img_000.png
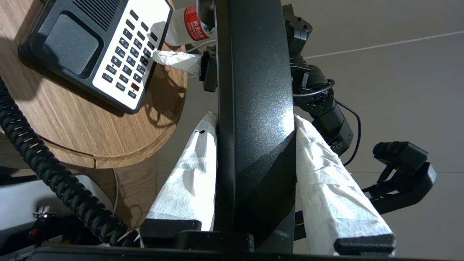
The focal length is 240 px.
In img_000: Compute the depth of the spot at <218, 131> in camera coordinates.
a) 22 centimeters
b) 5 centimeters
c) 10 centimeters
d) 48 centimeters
c
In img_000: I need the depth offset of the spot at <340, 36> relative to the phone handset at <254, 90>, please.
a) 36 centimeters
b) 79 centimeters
b
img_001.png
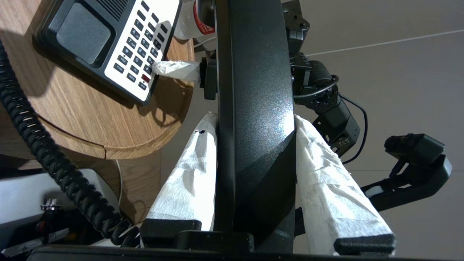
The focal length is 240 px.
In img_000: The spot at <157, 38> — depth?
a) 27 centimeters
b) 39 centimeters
b
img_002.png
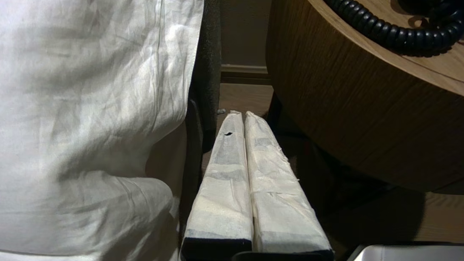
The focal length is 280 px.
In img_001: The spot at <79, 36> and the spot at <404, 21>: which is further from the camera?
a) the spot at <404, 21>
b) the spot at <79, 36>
a
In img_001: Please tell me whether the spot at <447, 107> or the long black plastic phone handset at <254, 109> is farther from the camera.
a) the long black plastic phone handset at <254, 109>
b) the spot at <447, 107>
b
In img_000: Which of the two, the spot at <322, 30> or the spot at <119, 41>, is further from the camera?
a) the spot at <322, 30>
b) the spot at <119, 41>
a
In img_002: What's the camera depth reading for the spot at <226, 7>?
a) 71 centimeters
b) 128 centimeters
a
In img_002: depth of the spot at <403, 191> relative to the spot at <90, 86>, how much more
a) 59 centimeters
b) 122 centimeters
a
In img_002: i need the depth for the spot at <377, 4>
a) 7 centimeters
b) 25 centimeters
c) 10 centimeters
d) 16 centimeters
b
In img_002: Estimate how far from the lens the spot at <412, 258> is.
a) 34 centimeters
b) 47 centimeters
b
